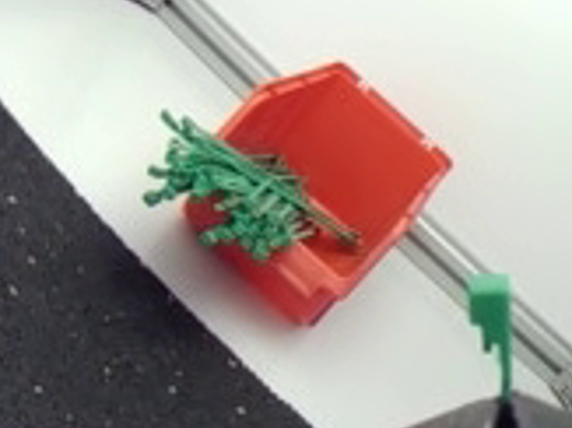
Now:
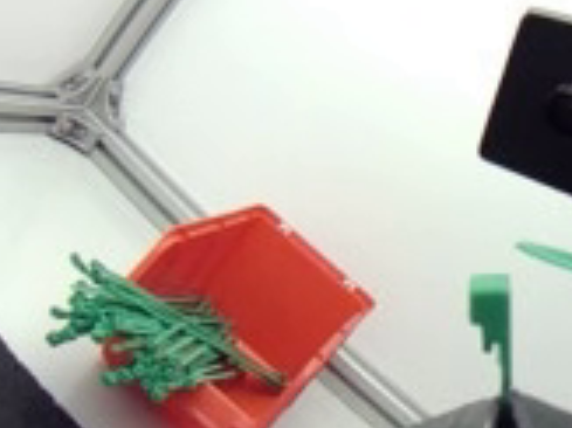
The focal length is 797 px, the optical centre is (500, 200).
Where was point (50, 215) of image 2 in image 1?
[118, 73]
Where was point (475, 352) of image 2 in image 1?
[544, 216]
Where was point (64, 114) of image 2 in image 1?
out of view
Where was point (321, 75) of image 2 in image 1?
out of view
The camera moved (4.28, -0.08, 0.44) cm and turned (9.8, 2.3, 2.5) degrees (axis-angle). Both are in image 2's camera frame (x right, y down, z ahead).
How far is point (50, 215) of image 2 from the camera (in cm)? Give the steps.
In image 1: (118, 73)
Lens distortion: too large to triangulate
Depth by eye ≈ 64.6 cm
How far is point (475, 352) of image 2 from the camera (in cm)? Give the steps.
In image 1: (544, 216)
Lens distortion: small
With the camera's turn undone = (544, 216) rotated by (-9.8, -2.3, -2.5) degrees = (516, 353)
Shift in x = 516 - 475 = 41 px
Pixels from centre = 516 - 500 = 16 px
Depth = (focal length × move right - pixels from centre × move ahead) / shift = (797 × 4.28 - 16 × 0.44) / 41 = (3411.16 - 7.04) / 41 = 3404.12 / 41 = 83.0 cm
